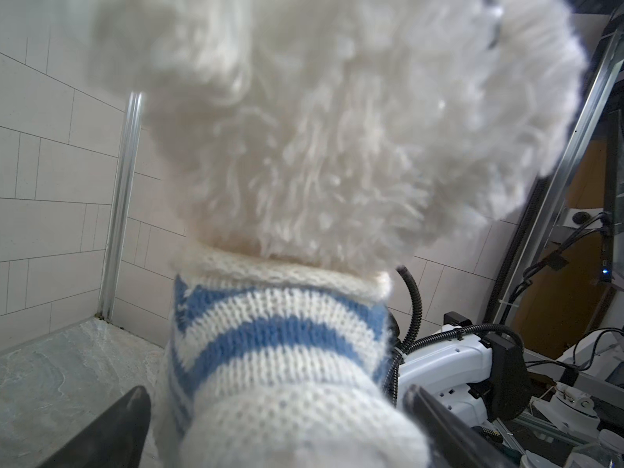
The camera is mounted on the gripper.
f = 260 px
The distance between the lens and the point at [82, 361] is 54.1 centimetres.
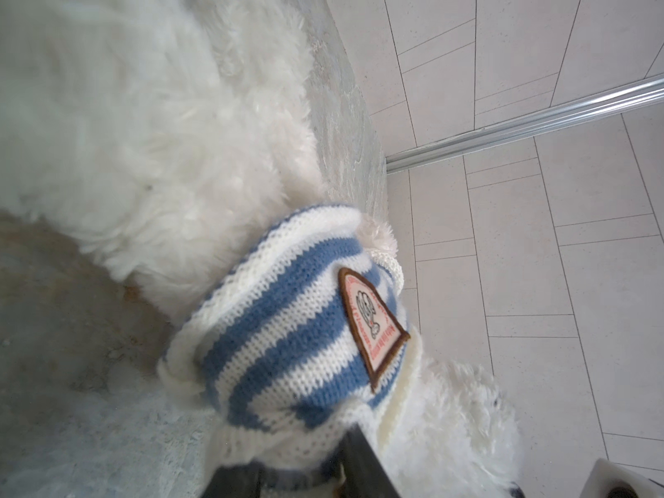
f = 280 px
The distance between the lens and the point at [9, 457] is 6.8 centimetres.
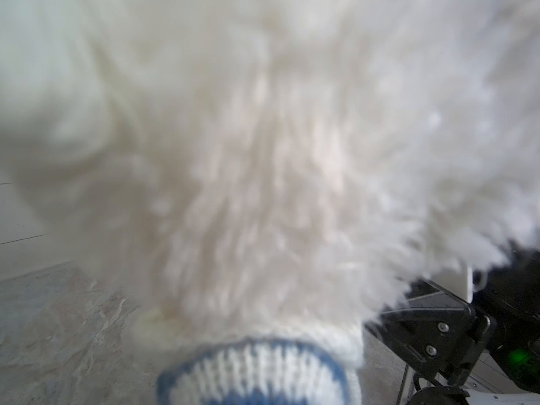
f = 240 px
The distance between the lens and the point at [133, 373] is 40.9 centimetres.
